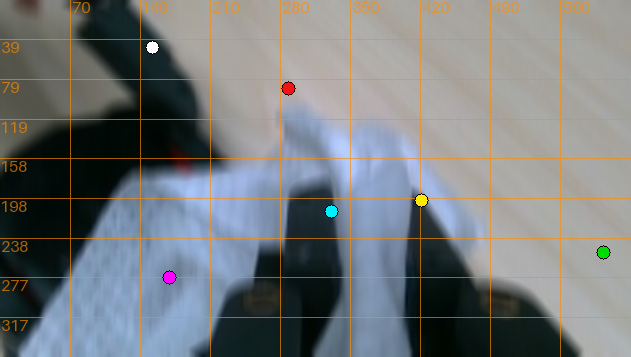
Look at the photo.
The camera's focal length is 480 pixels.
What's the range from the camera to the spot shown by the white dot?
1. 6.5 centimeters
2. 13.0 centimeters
2.
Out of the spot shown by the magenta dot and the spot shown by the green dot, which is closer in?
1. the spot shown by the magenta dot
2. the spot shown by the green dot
1.
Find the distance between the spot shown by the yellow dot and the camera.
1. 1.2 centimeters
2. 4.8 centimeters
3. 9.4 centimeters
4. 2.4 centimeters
3.
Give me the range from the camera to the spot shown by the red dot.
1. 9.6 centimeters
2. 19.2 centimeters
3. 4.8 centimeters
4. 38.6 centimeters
2.
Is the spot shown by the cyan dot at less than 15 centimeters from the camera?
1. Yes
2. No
1.
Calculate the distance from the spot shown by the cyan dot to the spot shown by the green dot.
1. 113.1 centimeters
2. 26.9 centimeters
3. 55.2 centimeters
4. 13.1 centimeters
4.
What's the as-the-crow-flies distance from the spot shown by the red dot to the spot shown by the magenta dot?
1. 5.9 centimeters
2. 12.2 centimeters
2.
